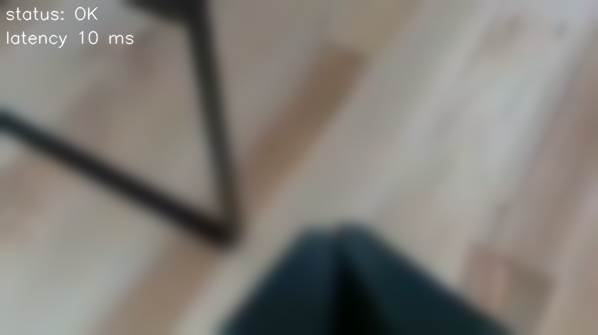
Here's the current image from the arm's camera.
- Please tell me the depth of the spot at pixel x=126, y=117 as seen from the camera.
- It's 0.405m away.
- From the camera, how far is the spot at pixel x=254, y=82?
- Around 0.418m.
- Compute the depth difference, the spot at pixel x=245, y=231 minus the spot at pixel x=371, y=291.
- It's 0.277m farther away.
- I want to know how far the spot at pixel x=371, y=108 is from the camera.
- Approximately 0.406m.
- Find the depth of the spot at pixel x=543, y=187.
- About 0.373m from the camera.
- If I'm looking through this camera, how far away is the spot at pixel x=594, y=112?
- Somewhere near 0.401m.
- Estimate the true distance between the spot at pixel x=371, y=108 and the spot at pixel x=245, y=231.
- Around 0.100m, point to point.
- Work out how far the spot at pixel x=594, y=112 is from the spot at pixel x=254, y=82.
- approx 0.181m
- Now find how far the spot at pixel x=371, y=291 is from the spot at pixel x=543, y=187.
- 0.310m
